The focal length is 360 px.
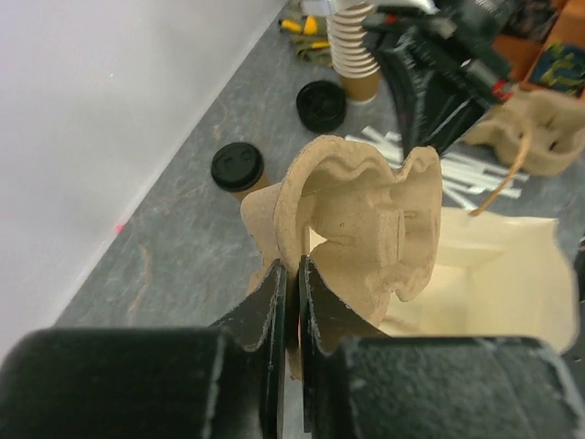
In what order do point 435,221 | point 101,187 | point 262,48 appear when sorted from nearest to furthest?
point 435,221, point 101,187, point 262,48

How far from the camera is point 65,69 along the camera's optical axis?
494 mm

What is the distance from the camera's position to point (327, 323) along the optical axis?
0.266ft

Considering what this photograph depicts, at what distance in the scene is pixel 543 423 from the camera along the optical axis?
0.096ft

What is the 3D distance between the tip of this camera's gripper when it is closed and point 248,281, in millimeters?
467

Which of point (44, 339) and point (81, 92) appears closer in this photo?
point (44, 339)

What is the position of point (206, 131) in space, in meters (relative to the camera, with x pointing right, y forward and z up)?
(-0.187, 0.731, 0.183)

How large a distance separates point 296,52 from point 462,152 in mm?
403

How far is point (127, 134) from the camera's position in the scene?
0.626 m

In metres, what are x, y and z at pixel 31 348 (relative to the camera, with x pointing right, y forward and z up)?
(-0.025, 0.034, -0.012)

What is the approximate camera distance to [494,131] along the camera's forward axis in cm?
53.3

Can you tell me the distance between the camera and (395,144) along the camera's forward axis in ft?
2.092

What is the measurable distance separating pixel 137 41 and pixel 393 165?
0.467 metres

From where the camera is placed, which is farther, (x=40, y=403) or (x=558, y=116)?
(x=558, y=116)

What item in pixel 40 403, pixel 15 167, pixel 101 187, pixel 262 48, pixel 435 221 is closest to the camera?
pixel 40 403

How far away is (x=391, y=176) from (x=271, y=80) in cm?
62.0

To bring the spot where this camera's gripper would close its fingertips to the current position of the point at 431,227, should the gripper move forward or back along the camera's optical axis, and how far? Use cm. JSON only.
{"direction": "forward", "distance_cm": 10.6}

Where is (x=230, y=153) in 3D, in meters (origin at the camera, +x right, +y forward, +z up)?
(-0.107, 0.573, 0.108)

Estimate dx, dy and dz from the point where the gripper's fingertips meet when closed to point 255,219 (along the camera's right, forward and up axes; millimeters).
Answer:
(-16, 5, 19)

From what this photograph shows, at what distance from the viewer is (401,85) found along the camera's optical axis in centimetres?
25.8

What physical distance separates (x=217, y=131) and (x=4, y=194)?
0.367 m

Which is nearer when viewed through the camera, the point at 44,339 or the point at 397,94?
the point at 44,339

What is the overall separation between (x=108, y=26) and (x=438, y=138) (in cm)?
50.6

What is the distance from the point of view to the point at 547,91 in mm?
523

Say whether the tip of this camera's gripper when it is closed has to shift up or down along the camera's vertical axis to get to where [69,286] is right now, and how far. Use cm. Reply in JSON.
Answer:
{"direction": "down", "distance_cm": 10.2}

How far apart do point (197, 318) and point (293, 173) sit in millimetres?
528

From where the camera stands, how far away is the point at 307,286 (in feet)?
0.352
